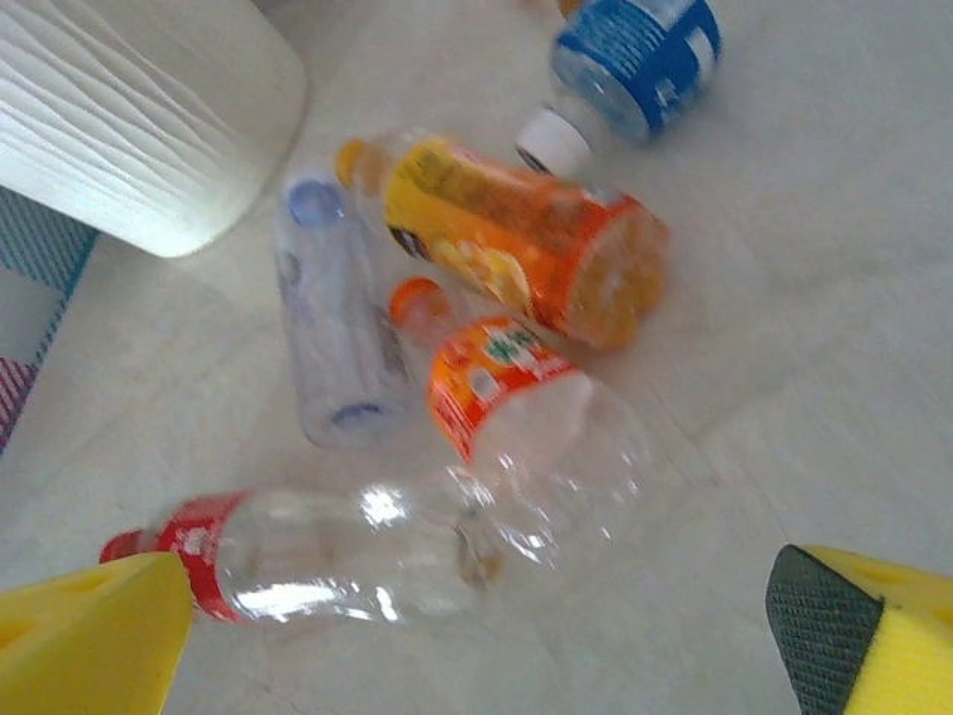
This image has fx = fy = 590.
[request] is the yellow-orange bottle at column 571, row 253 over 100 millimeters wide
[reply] no
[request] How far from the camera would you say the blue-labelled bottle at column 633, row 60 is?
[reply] Looks like 239 millimeters.
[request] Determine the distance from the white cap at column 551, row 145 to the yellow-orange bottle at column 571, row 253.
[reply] My estimate is 78 millimeters.
